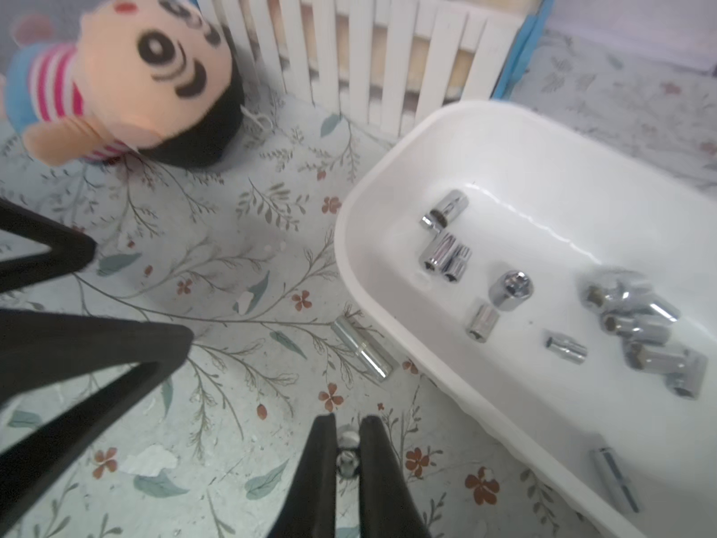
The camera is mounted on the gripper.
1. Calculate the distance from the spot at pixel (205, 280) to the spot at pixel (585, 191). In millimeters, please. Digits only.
269
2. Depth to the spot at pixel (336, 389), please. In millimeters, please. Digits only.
190
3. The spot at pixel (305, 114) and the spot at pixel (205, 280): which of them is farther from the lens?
spot at pixel (305, 114)
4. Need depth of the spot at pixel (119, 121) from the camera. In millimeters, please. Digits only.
192
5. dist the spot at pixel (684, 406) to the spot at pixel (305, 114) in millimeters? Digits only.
345
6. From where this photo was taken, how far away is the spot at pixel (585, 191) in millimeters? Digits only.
201
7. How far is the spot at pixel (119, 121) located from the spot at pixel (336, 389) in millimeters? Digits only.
218
